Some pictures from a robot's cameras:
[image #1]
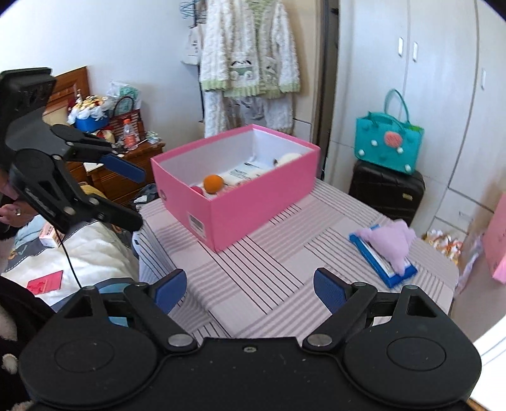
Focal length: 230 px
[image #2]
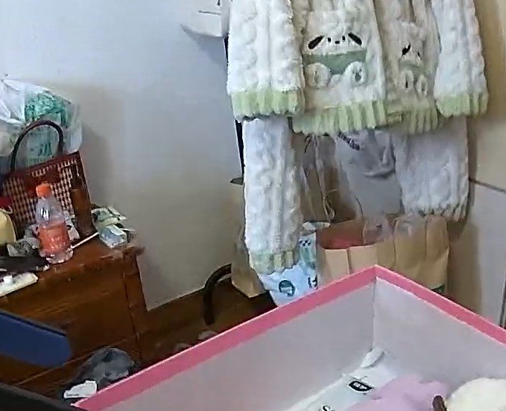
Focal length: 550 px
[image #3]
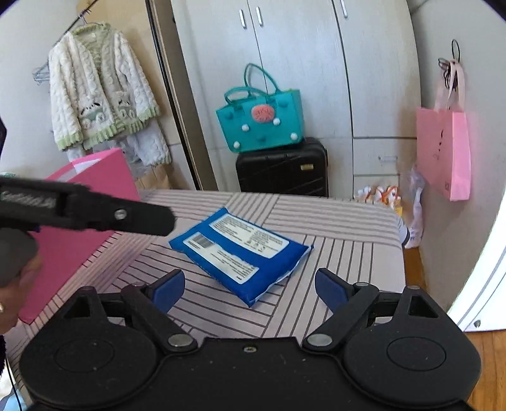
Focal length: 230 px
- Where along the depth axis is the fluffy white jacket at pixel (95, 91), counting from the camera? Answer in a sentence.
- The fluffy white jacket at pixel (95, 91) has a depth from the camera of 0.786 m.
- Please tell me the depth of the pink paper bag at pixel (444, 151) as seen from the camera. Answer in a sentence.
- In this image, the depth of the pink paper bag at pixel (444, 151) is roughly 0.500 m.
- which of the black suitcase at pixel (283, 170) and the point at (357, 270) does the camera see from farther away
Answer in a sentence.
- Of the pair the black suitcase at pixel (283, 170) and the point at (357, 270), the one farther out is the black suitcase at pixel (283, 170).
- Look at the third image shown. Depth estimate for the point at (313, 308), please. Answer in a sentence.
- The distance from the camera to the point at (313, 308) is 0.169 m.
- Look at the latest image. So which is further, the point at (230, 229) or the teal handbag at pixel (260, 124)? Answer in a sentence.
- Comparing the teal handbag at pixel (260, 124) and the point at (230, 229), the more distant object is the teal handbag at pixel (260, 124).
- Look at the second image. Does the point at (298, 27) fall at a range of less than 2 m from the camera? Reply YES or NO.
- YES
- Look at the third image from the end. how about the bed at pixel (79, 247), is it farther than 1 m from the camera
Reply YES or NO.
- NO
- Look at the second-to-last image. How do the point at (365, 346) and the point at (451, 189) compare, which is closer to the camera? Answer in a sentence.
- Between the point at (365, 346) and the point at (451, 189), the lens is nearest to the point at (365, 346).
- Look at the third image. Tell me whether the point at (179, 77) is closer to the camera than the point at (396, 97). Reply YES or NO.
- NO
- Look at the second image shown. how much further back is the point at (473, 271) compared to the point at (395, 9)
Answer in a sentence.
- The front-to-back separation from the point at (395, 9) back to the point at (473, 271) is 0.340 m.
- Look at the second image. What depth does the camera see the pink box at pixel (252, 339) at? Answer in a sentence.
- From where the picture was taken, the pink box at pixel (252, 339) is about 0.419 m away.
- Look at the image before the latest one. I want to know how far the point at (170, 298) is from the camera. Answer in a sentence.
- The camera sees the point at (170, 298) at a depth of 1.728 m.
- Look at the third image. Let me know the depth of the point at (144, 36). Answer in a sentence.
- The point at (144, 36) lies at roughly 0.902 m from the camera.
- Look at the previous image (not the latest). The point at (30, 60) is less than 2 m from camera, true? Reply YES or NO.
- YES
